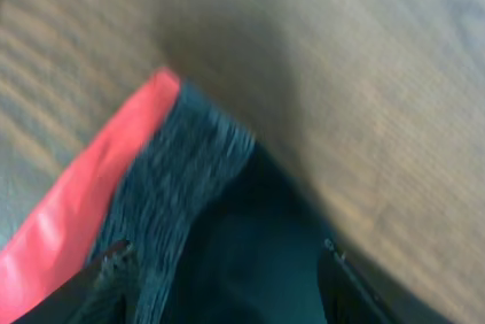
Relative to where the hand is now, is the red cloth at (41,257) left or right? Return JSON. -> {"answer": "left"}
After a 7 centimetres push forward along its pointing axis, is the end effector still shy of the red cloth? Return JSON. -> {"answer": false}
